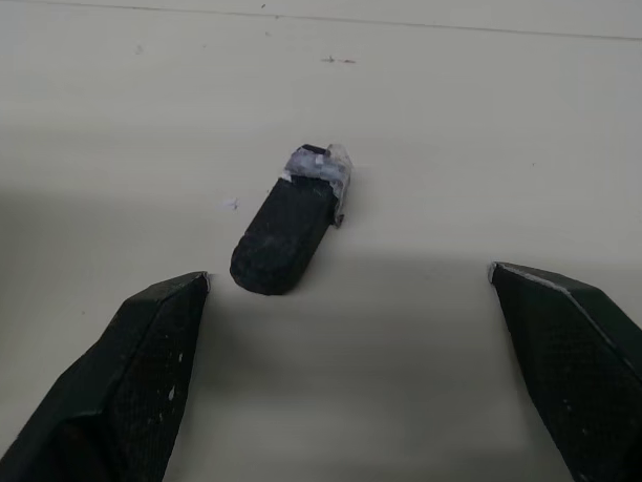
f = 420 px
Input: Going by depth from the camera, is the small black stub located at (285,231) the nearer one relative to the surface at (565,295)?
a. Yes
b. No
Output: b. No
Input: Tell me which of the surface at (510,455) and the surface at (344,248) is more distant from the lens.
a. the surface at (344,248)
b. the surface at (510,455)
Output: a. the surface at (344,248)
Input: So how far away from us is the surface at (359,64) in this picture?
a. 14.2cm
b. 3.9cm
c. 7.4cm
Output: a. 14.2cm
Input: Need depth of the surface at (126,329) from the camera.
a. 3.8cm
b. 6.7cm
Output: b. 6.7cm
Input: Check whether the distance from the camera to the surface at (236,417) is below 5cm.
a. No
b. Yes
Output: a. No
